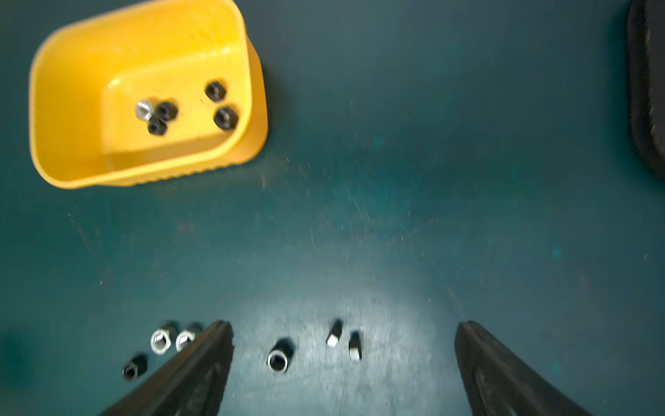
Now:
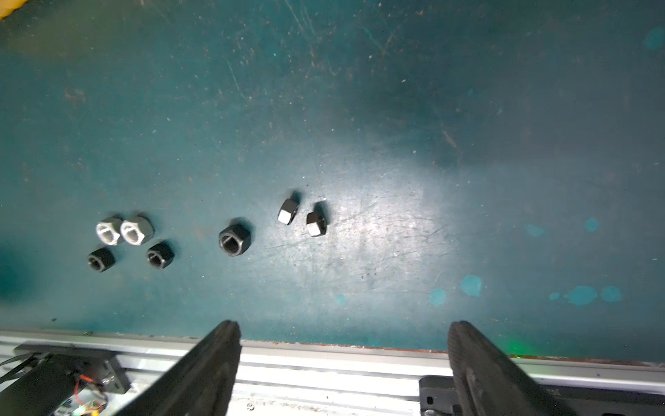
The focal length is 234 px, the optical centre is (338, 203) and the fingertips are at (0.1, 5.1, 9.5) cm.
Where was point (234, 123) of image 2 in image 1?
[303, 264]
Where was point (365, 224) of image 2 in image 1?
[392, 353]
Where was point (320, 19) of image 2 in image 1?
[373, 213]
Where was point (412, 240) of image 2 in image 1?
[429, 371]
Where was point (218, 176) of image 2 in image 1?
[280, 301]
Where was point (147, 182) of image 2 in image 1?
[216, 299]
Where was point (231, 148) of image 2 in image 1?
[296, 281]
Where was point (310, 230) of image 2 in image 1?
[352, 355]
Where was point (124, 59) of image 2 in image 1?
[236, 213]
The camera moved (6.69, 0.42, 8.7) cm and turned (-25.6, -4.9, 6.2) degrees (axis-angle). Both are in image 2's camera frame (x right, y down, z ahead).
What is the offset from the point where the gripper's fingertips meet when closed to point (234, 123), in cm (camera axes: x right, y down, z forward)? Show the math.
Same point in image 1: (303, 264)
Lens distortion: small
Without the rotation = (303, 264) rotated by (25.6, 4.9, -6.2) degrees = (325, 160)
Disparity in x = 325 - 234 = 91 px
Pixels from centre = 325 - 338 = -13 px
Depth = (focal length · move right - pixels from centre · move ahead) / disparity = (234 · 6.69 - (-13) · 8.7) / 91 = (1565.46 - (-113.1)) / 91 = 1678.56 / 91 = 18.4 cm
Right of the camera ≈ -8.3 cm
Down from the camera ≈ -6.0 cm
From the fingertips = (right, down, depth) - fingertips = (-8.3, -6.0, 18.4) - (0.1, 5.1, 9.5) = (-8.4, -11.1, 8.9) cm
Is that point where the fingertips would close? no
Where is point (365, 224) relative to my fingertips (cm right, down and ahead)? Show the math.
Same point in image 1: (392, 353)
Lens distortion: small
Without the rotation = (392, 353) rotated by (25.6, 4.9, -6.2) degrees = (413, 227)
Disparity in x = 413 - 365 = 48 px
Pixels from centre = 413 - 338 = 75 px
Depth = (focal length · move right - pixels from centre · move ahead) / disparity = (234 · 6.69 - 75 · 8.7) / 48 = (1565.46 - 652.5) / 48 = 912.96 / 48 = 19.0 cm
Right of the camera ≈ 2.2 cm
Down from the camera ≈ 1.5 cm
From the fingertips = (right, down, depth) - fingertips = (2.2, 1.5, 19.0) - (0.1, 5.1, 9.5) = (2.1, -3.6, 9.5) cm
Is that point where the fingertips would close? no
